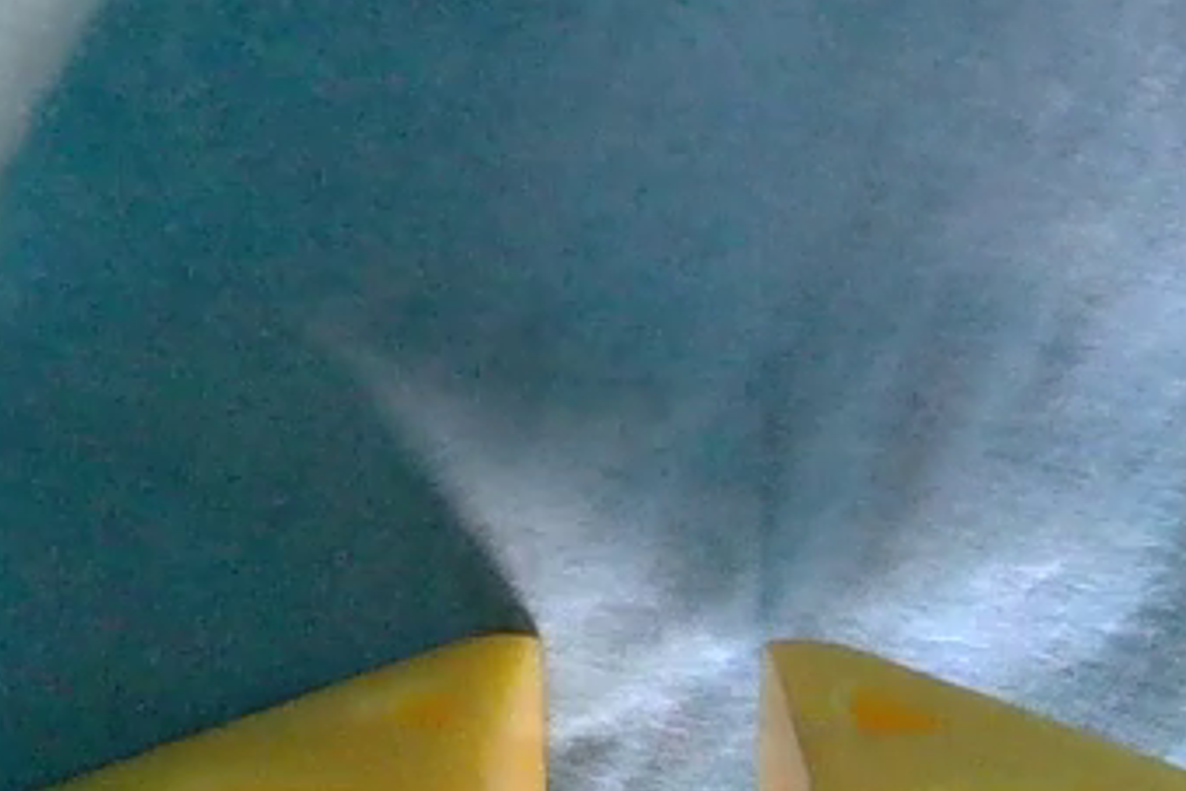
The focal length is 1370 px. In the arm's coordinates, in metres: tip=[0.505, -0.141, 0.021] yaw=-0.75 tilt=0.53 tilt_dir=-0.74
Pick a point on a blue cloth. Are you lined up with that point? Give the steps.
Blue cloth: pixel (925, 50)
Going straight down, the gripper lands at: (630, 679)
Error right in the image ~ 0.024 m
Error up in the image ~ 0.042 m
Image right, in the arm's axes = (cos(yaw), sin(yaw)) = (cos(-0.75), sin(-0.75)) = (0.732, -0.682)
Image up, in the arm's axes = (-sin(yaw), cos(yaw)) = (0.682, 0.732)
Move = error right * image right + error up * image up = 0.024 * (0.732, -0.682) + 0.042 * (0.682, 0.732) = (0.046, 0.014) m
Goal = tip + move = (0.505, -0.141) + (0.046, 0.014) = (0.551, -0.127) m
Length of the move = sqrt(0.046**2 + 0.014**2) = 0.048 m
Lined up (within 0.02 m)? 0.048 >= 0.02, so no
